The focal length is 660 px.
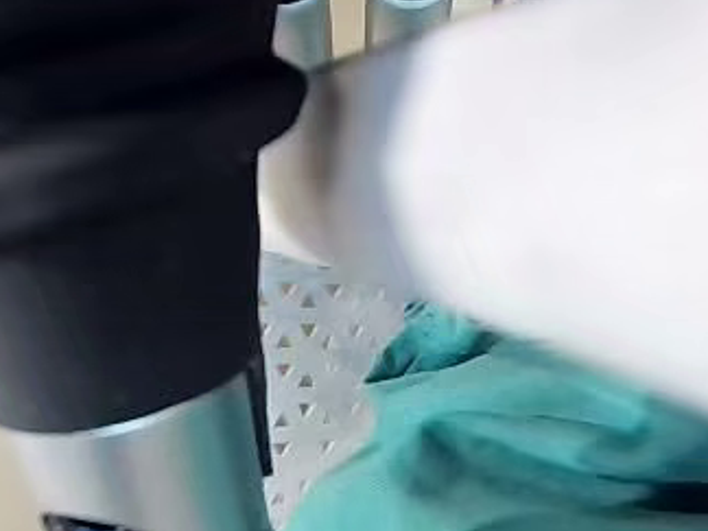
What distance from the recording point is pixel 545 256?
7.9cm

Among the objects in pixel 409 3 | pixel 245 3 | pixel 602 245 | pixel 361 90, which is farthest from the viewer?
pixel 409 3

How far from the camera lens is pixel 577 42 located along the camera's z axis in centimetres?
7.0

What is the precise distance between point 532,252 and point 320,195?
4.1 centimetres

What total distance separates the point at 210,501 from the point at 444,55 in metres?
0.061

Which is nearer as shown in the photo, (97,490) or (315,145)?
(97,490)

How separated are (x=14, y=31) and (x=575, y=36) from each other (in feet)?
0.176

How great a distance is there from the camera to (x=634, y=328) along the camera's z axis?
7.6cm

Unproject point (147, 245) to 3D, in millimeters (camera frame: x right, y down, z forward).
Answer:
(-18, -2, 56)

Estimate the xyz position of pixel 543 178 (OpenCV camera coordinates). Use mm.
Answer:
(22, -10, 80)

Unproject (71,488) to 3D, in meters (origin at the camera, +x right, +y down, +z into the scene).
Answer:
(-0.031, 0.024, 0.069)

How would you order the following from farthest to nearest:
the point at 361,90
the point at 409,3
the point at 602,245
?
the point at 409,3, the point at 361,90, the point at 602,245

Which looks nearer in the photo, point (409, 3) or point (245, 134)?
point (245, 134)

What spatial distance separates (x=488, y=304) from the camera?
93 millimetres

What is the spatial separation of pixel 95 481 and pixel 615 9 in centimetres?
7.2

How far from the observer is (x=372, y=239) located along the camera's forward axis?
10.6 centimetres

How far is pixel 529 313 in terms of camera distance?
3.41 inches

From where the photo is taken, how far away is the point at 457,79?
3.29 inches

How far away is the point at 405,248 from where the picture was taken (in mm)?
100

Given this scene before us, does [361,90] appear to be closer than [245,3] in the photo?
No

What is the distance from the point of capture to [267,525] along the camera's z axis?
8.3 cm

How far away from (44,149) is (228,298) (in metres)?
0.023
